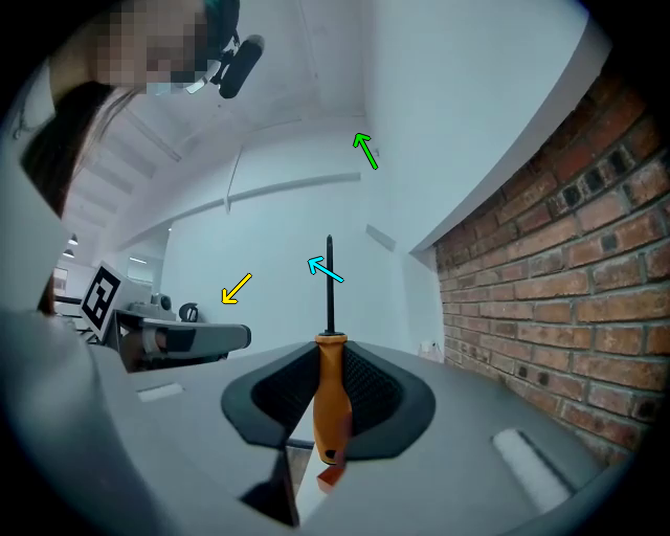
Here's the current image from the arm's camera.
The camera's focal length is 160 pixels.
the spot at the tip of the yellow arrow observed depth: 43 inches
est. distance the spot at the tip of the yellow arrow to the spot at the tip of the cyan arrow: 31 inches
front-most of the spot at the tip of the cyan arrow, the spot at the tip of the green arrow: The spot at the tip of the cyan arrow
